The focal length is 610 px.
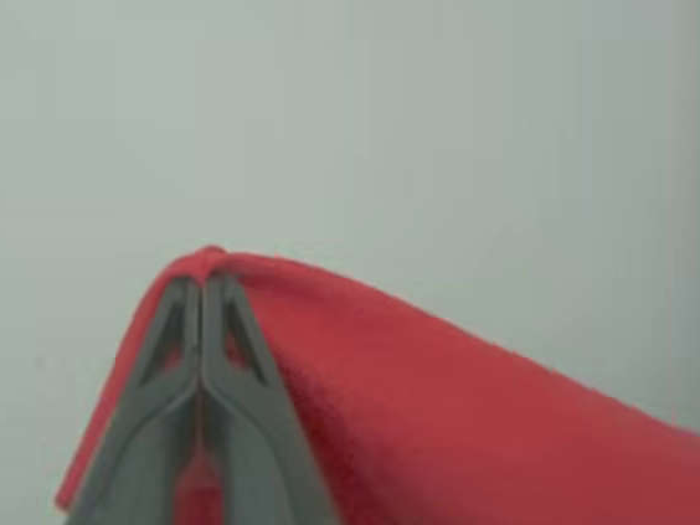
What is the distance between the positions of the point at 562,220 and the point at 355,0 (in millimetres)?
322

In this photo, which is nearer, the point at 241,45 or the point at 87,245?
the point at 87,245

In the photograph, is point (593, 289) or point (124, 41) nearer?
point (124, 41)

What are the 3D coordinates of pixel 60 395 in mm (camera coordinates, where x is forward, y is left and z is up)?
(405, 204, -97)

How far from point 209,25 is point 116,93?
87 millimetres

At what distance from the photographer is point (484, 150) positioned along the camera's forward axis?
60.4 cm

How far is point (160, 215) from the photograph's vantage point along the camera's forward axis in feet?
1.408

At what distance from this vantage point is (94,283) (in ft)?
1.335

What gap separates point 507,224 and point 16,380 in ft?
1.528

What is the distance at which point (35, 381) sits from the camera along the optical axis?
39.3 cm

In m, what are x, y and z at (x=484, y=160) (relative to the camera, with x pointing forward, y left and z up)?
(0.606, -0.120, 0.095)

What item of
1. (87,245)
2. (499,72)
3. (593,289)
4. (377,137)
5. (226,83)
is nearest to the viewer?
(87,245)

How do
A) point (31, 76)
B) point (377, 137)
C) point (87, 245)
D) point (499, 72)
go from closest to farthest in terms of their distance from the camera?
point (31, 76) < point (87, 245) < point (377, 137) < point (499, 72)

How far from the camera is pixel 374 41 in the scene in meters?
0.512

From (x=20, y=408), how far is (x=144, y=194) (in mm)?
176

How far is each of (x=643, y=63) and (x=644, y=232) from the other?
0.183m

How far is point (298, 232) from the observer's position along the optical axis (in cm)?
50.1

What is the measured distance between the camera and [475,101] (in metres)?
0.587

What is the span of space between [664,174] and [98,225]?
0.635 meters

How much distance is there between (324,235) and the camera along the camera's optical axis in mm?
516

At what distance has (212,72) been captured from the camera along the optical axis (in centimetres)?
43.4

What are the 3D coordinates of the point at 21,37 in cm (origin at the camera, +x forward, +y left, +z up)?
(35.1, 20.9, 14.6)

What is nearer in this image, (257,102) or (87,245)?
(87,245)
